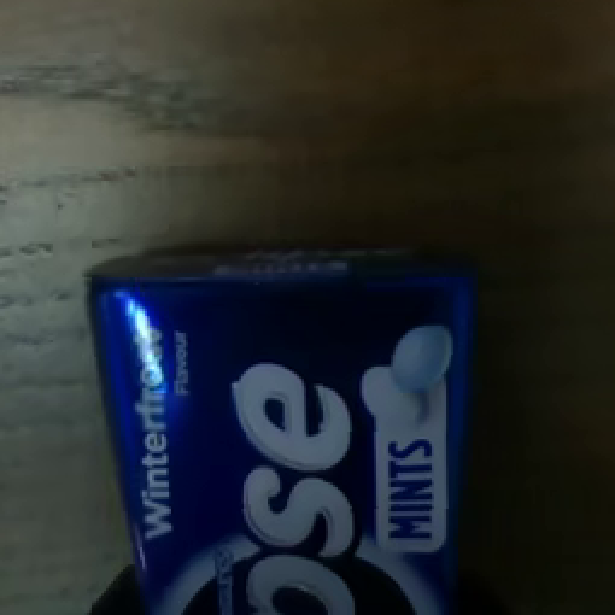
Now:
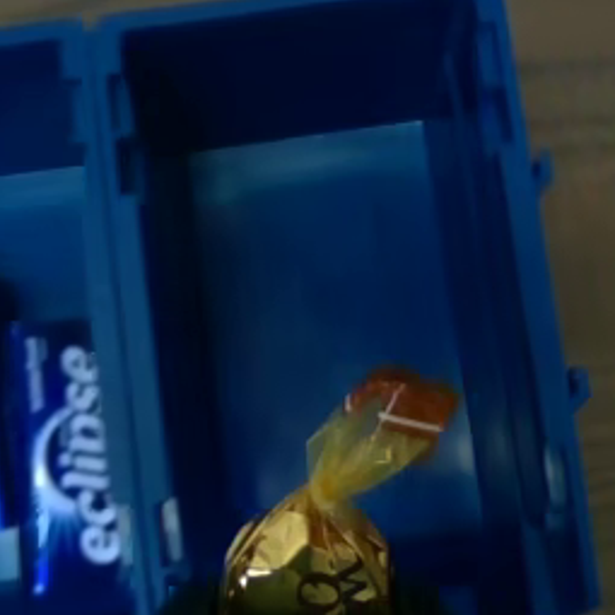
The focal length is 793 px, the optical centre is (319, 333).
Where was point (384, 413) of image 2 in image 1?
moved
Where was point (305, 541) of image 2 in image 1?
moved
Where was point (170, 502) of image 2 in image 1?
moved
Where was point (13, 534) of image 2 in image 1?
out of view
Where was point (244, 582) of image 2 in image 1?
on the gripper
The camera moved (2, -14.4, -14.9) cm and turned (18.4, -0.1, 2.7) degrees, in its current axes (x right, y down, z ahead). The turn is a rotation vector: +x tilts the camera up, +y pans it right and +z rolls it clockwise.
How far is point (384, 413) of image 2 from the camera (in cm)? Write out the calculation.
In image 1: it moved, so can't triangulate
Depth by eye ≈ 9.1 cm
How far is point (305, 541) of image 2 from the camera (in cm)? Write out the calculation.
In image 1: it moved, so can't triangulate
Depth by eye ≈ 8.8 cm
